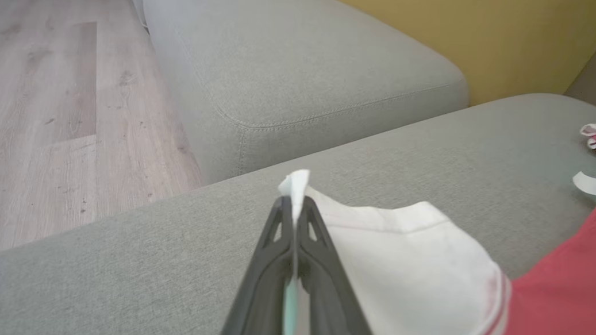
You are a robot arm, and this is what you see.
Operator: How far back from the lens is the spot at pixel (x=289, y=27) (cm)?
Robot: 63.1cm
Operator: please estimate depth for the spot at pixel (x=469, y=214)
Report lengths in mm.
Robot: 252mm
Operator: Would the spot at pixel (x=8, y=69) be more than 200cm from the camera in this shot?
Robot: No
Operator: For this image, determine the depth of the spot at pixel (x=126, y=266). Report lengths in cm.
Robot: 20.7cm
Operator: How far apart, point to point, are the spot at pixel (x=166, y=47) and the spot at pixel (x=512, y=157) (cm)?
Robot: 77.6cm
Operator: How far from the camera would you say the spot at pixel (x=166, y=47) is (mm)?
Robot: 730mm
